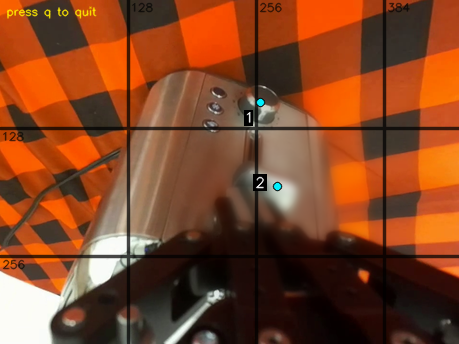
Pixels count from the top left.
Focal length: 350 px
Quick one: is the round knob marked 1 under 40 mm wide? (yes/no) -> yes
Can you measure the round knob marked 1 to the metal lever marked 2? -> ~81 mm
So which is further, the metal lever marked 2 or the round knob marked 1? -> the round knob
